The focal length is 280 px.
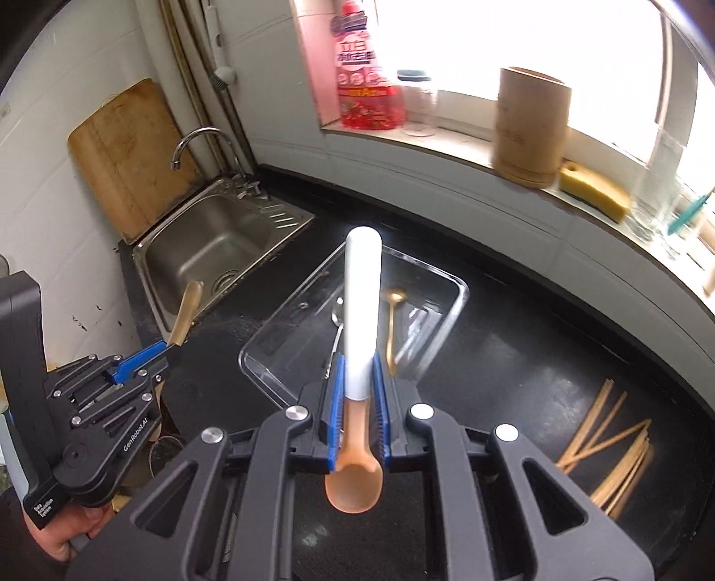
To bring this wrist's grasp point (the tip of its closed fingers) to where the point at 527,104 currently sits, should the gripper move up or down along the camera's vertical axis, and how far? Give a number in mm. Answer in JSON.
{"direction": "up", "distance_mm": 235}

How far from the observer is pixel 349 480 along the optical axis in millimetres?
95

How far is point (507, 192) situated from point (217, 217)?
807mm

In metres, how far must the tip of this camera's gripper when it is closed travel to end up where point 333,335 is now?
0.257

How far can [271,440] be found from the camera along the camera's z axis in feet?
0.211

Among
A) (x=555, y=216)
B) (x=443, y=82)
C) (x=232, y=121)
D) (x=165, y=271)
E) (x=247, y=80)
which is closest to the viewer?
(x=555, y=216)

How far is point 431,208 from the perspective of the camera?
42.3cm

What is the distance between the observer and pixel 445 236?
428 millimetres

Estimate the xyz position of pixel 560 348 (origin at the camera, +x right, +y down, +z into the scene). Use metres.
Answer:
(0.294, 0.081, 0.314)

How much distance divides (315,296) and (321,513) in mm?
304

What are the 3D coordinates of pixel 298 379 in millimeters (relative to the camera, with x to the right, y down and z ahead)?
(-80, 115, 349)

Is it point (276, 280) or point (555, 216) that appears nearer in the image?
point (555, 216)

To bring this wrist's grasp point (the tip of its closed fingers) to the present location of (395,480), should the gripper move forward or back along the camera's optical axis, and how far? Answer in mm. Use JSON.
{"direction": "forward", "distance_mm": 130}

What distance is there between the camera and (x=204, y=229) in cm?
77.3

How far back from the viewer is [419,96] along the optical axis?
326 millimetres

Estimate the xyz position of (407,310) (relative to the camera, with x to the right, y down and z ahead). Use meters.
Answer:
(0.070, 0.025, 0.388)

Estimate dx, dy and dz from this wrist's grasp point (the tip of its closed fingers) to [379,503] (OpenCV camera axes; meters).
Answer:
(0.022, 0.202, 0.116)

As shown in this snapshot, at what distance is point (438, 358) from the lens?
34.3cm

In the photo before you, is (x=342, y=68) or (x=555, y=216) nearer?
(x=555, y=216)

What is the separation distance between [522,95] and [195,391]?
0.582 meters

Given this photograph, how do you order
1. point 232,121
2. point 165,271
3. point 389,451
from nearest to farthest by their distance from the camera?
point 389,451
point 232,121
point 165,271

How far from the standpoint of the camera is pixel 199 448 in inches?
2.16

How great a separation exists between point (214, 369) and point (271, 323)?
0.130m

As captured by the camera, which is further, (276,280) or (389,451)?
(276,280)

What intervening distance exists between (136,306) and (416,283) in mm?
614

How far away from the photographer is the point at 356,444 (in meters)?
0.103

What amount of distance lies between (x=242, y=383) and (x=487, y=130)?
1.724ft
